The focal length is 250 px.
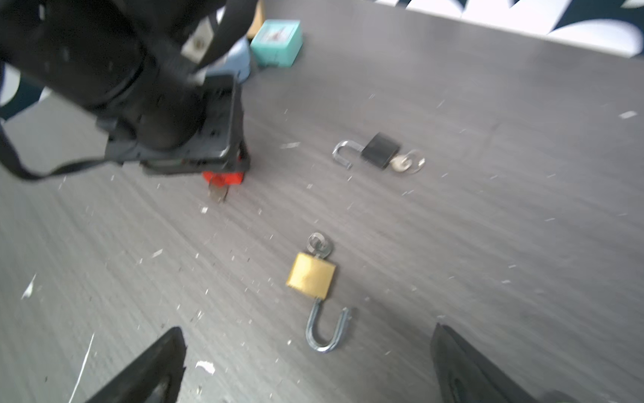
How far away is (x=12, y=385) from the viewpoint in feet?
0.653

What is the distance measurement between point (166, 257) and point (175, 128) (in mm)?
135

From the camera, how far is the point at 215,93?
0.190m

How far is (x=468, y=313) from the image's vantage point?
0.654ft

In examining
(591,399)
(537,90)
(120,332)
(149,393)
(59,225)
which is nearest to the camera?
(149,393)

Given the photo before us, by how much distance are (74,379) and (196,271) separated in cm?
11.5

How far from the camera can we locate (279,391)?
184 mm

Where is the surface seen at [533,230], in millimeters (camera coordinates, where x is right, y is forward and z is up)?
(182, 227, -23)

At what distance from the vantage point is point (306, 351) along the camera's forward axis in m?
0.195

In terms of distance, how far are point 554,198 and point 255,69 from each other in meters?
0.391

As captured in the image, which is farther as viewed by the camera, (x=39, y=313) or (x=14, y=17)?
(x=39, y=313)

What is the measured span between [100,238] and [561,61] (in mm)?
578

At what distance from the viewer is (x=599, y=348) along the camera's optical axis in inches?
7.24

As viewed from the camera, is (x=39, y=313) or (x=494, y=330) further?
(x=39, y=313)

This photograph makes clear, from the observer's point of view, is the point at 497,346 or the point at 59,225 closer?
the point at 497,346

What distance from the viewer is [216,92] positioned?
19.0 cm

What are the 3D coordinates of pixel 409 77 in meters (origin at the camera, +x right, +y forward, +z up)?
(0.116, 0.341, 0.156)

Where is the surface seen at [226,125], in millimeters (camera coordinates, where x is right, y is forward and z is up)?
(-71, 182, 53)

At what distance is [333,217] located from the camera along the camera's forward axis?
0.247 metres

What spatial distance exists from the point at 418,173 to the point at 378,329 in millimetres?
148

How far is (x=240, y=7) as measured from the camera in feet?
0.349

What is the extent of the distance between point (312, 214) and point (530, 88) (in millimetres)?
300

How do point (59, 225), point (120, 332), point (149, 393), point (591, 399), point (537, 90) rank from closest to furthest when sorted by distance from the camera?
1. point (149, 393)
2. point (591, 399)
3. point (120, 332)
4. point (59, 225)
5. point (537, 90)
